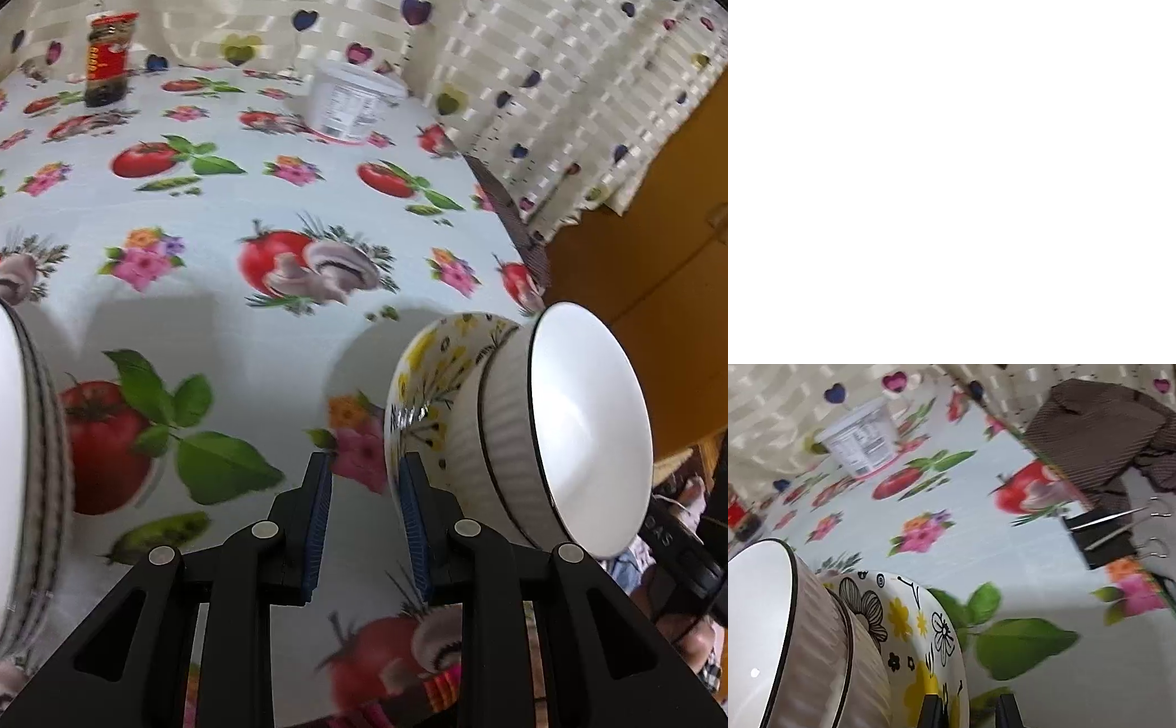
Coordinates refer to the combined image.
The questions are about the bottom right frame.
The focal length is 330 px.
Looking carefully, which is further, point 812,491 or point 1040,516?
point 812,491

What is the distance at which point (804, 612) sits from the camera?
8.1 centimetres

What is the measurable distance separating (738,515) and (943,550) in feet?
1.720

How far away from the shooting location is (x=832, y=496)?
46.9cm

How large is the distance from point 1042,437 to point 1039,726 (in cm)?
59.7

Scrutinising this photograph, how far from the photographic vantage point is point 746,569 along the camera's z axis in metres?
0.124

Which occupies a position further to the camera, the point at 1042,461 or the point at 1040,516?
the point at 1042,461

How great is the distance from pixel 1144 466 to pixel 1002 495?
0.387 meters

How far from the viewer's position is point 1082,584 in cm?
16.5

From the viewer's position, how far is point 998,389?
63.9 centimetres

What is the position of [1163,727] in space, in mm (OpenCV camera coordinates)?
(78, 62, 88)

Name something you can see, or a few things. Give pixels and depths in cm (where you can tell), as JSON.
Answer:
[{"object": "yellow floral bowl", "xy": [913, 626]}, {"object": "brown cloth", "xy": [1122, 429], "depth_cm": 50.6}, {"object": "white plastic tub", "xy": [860, 442], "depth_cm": 41.6}, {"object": "black binder clip", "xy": [1111, 541], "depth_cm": 17.8}]

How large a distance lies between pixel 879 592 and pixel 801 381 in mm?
622

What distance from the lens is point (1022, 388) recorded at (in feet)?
2.088

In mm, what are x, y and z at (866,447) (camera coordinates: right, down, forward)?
(-114, -137, 423)

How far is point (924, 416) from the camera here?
546 mm

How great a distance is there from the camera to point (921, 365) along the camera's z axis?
614mm
